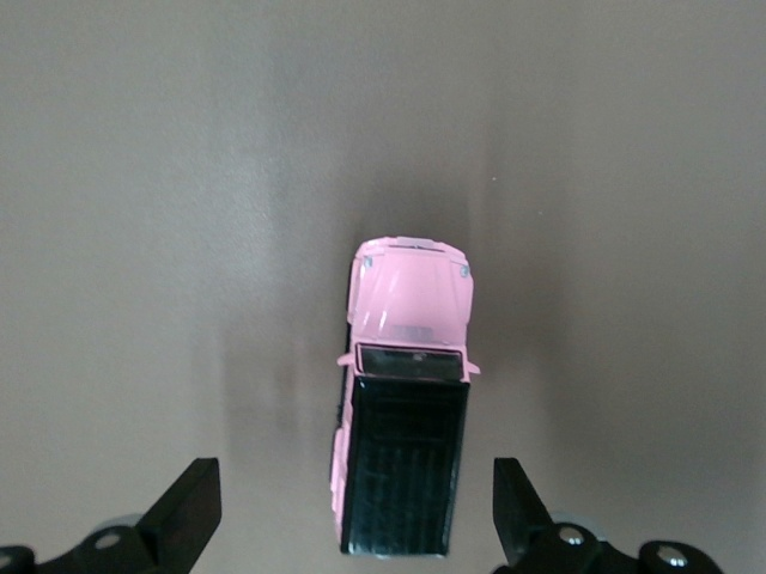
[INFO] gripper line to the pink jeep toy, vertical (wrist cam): 3 centimetres up.
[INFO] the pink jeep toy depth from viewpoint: 18 centimetres.
